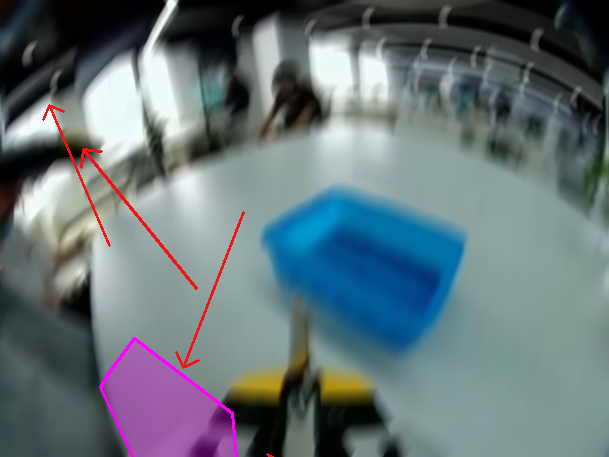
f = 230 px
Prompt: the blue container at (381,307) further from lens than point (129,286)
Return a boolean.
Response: false

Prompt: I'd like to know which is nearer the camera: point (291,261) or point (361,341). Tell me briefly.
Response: Point (361,341) is closer.

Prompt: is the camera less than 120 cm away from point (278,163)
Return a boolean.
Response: true

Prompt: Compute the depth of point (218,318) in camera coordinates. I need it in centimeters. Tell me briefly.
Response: Roughly 20.3 cm from the viewpoint.

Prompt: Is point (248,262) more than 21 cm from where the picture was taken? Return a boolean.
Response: true

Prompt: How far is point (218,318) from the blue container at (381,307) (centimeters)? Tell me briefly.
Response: About 15.0 cm, straight-line.

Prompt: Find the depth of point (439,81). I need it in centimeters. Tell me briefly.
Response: About 336.1 cm.

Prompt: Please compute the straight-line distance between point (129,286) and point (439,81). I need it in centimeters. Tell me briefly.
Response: 522.1 cm

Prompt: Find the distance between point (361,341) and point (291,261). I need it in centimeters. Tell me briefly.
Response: Straight line: 9.4 cm.

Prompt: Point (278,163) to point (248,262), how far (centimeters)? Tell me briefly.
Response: They're about 36.5 cm apart.

